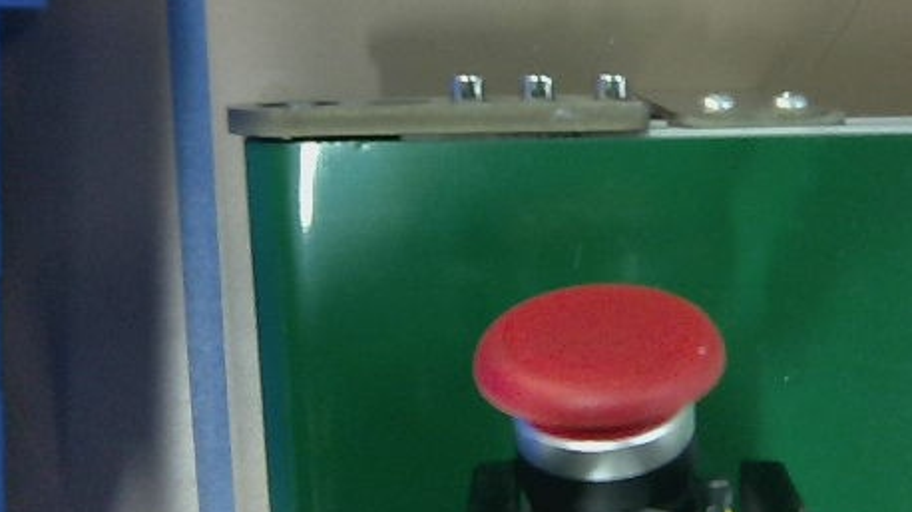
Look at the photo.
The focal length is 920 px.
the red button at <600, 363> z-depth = 14 cm
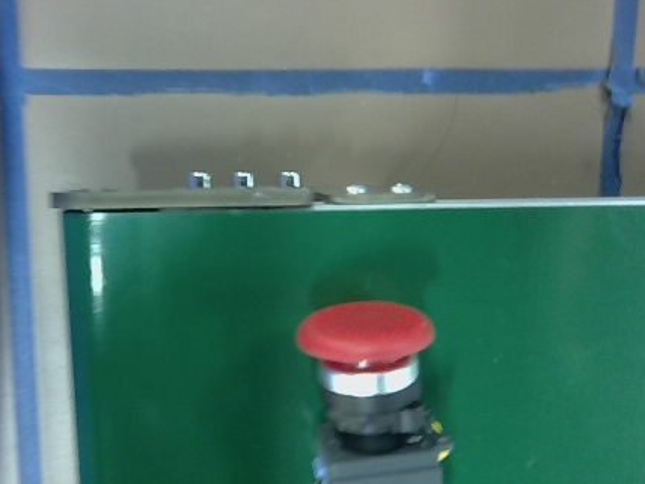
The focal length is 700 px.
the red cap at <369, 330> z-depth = 21 cm
